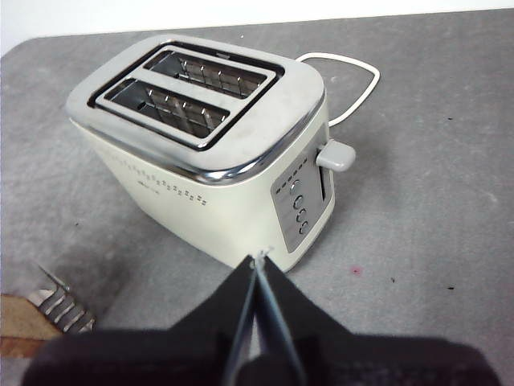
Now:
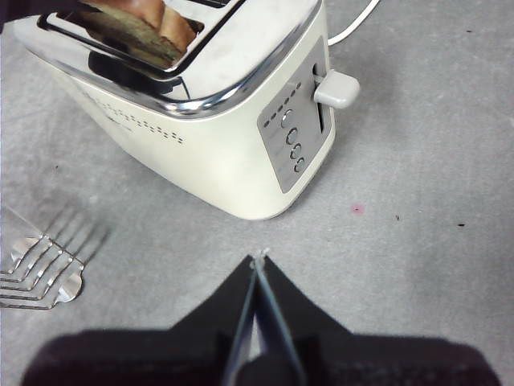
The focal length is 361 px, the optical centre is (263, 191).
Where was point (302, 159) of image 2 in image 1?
[306, 223]
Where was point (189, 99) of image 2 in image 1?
[216, 169]
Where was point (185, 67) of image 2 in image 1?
[214, 143]
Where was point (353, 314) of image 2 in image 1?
hidden
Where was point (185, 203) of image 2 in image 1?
[195, 261]
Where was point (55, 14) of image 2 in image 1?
[103, 96]
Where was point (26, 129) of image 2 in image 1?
[50, 188]
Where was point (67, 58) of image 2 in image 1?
[112, 131]
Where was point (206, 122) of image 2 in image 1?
[228, 188]
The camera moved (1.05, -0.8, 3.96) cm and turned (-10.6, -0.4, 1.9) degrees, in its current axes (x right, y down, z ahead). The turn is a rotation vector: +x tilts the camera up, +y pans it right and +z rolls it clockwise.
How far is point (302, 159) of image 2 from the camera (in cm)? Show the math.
Same point in image 1: (306, 223)
Lens distortion: small
Corrected for the turn = (306, 223) rotated by (10.6, 0.4, -1.9) degrees = (309, 155)
Disparity in x = 309 - 302 = 7 px, too small to triangulate
Depth ~ 31.7 cm
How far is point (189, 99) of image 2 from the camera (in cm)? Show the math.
Same point in image 1: (216, 169)
Lens distortion: small
Corrected for the turn = (216, 169) rotated by (10.6, 0.4, -1.9) degrees = (215, 102)
Disparity in x = 215 - 189 = 26 px
Pixels from centre = 215 - 263 = -48 px
Depth = (focal length * move right - pixels from centre * move ahead) / disparity = (361 * 1.05 - (-48) * 3.96) / 26 = (379.05 - (-190.08)) / 26 = 569.13 / 26 = 21.9 cm
